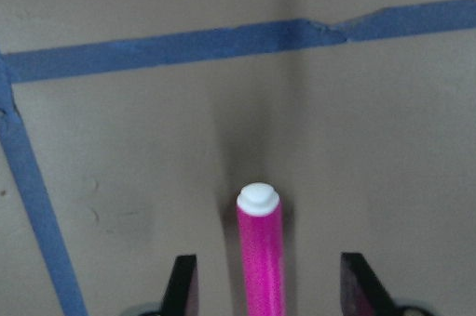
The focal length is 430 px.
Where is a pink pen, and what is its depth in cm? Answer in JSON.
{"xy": [258, 201], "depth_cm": 15.3}
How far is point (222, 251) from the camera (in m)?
0.17
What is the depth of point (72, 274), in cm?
17.5
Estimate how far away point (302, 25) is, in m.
0.14
